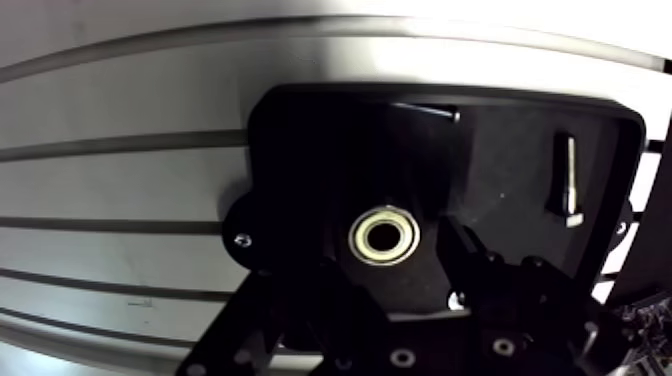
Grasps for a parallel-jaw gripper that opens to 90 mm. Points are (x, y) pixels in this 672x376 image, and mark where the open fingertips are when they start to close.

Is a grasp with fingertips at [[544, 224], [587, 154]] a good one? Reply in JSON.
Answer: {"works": false, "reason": "slips"}

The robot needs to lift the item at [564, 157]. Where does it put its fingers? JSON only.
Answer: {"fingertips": [[540, 183], [588, 176]]}

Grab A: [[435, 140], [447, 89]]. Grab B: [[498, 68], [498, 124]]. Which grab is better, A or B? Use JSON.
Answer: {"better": "B", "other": "slips"}

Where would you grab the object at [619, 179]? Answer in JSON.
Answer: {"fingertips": [[487, 125], [498, 66]]}

